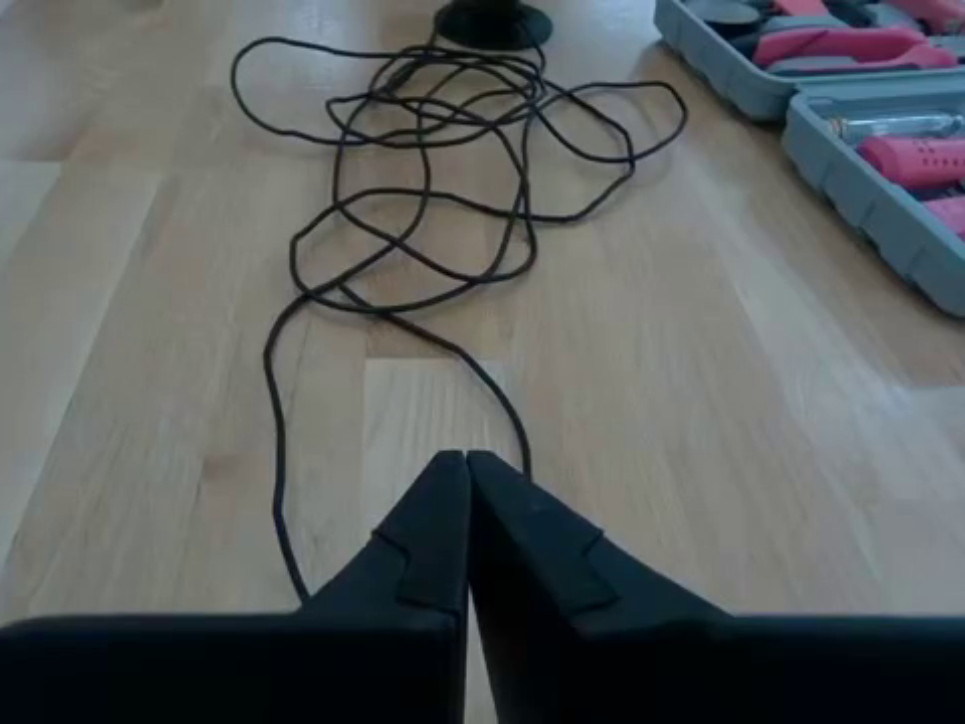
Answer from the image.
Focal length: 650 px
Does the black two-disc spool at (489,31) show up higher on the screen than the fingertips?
yes
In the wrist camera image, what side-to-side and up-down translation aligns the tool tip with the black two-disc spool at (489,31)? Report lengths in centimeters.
3.6 centimeters right, then 10.2 centimeters up
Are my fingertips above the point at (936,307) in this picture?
no
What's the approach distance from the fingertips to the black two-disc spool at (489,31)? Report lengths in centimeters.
30.0 centimeters
